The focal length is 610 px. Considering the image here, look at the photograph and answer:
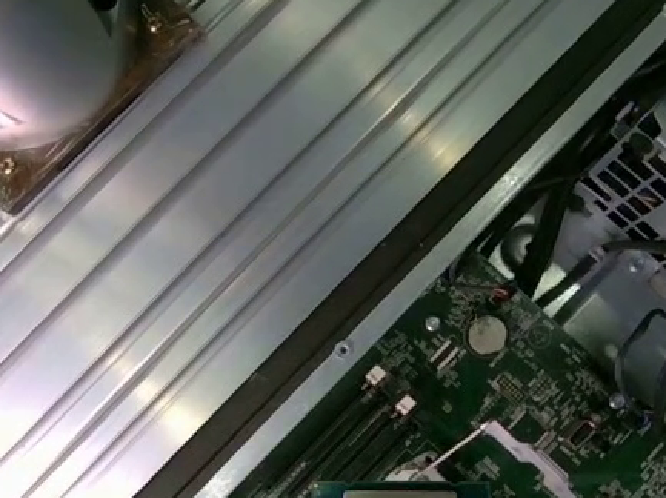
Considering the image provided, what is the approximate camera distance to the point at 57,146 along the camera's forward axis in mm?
365

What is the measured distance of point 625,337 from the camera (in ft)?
1.050

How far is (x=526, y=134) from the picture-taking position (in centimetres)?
17.6

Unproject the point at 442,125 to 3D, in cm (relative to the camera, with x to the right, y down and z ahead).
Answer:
(6.5, -7.2, 36.5)

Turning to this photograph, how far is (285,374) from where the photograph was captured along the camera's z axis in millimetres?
166

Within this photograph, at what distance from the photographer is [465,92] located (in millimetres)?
368

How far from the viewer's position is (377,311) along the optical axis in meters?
0.168

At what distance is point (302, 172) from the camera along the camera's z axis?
36.4 cm

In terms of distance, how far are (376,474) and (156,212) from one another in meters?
0.195

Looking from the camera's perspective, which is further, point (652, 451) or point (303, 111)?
point (303, 111)

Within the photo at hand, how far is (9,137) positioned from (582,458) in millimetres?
355

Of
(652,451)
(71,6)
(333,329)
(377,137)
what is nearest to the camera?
(333,329)

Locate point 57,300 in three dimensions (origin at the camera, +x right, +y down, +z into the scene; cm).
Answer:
(-16.0, 3.0, 35.8)

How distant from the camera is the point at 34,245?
36.5cm

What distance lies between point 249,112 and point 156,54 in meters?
0.064

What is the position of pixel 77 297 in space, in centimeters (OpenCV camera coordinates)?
(-14.8, 2.8, 35.7)

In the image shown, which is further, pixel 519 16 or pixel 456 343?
pixel 519 16

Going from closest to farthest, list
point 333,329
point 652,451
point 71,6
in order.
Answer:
point 333,329 < point 652,451 < point 71,6

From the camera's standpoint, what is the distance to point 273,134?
36.9 cm

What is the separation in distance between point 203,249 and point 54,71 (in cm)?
12.0

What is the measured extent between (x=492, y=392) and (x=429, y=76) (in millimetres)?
189

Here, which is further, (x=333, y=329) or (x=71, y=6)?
(x=71, y=6)

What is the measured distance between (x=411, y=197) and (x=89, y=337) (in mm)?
203
